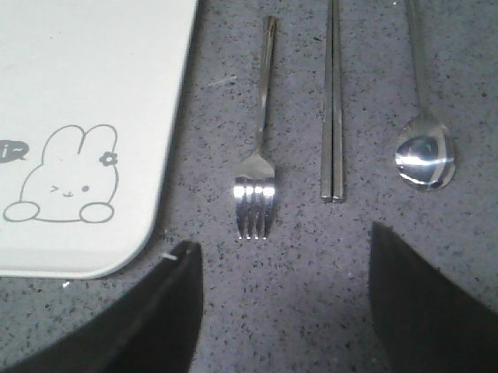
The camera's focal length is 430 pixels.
[request] Facing the same way as the lens, would the white plate at [94, 33] be off to your left or right?
[reply] left
[request] Hooking the white plate at [94, 33] and towing it rightward across the picture would take it which way, away from the centre or toward the centre?
[reply] toward the centre
